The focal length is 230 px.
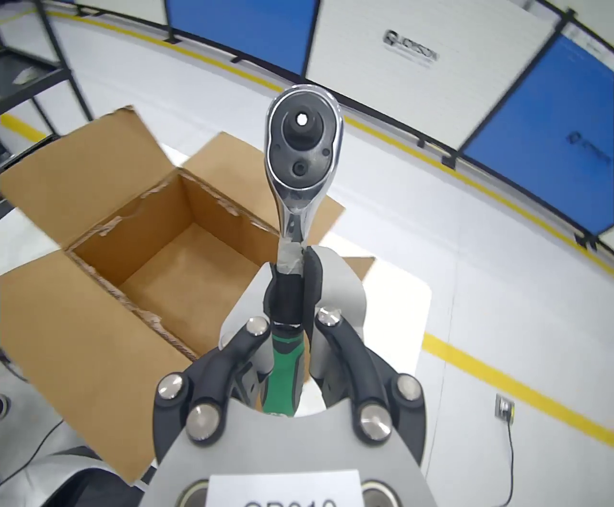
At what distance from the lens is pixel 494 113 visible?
5.360 feet

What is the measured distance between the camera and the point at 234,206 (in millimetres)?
423

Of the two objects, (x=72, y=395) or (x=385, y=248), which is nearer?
(x=72, y=395)

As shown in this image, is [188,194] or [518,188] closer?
[188,194]

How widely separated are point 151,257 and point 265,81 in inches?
90.32

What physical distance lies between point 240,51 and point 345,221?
2020 millimetres

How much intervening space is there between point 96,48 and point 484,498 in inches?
162.02

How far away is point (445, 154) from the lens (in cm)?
207.0

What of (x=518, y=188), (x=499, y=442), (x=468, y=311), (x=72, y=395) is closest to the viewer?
(x=72, y=395)

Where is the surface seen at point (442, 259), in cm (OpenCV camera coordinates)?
(90.1, 2.5, 147.8)

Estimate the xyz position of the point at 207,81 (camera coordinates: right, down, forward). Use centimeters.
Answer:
(-81.6, -150.4, 191.6)

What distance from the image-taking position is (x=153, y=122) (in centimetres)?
155.2

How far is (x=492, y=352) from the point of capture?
1.23 meters

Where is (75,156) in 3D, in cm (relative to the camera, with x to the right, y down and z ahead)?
(-33.8, -15.0, 32.3)

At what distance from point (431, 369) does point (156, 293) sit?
3.987ft

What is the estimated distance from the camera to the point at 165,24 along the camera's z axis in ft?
6.88

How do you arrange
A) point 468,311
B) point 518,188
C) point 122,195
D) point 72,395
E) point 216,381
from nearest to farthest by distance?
point 216,381 → point 72,395 → point 122,195 → point 468,311 → point 518,188

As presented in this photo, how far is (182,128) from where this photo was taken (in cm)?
157.9

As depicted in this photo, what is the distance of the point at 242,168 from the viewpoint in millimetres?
442

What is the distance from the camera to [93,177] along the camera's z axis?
0.34 metres

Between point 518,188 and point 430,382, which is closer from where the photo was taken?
point 430,382

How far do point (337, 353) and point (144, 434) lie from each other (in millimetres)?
287

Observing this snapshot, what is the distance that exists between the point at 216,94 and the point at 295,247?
2.30 meters
